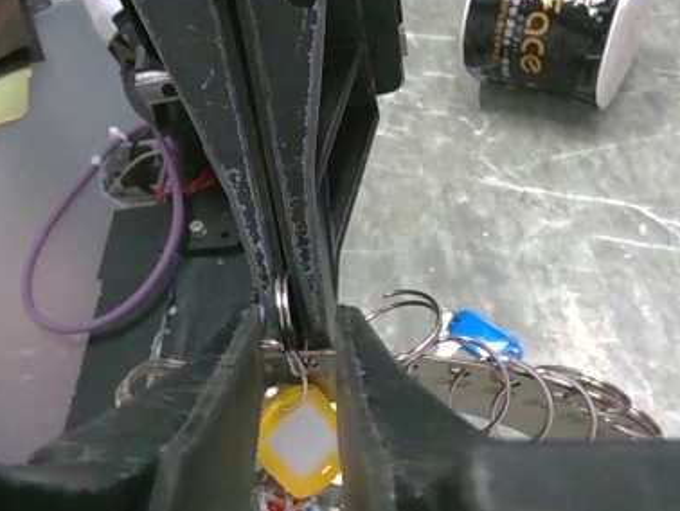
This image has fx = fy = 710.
the black can located at 551,6 range from camera ... 0.462 metres
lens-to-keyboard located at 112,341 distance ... not visible
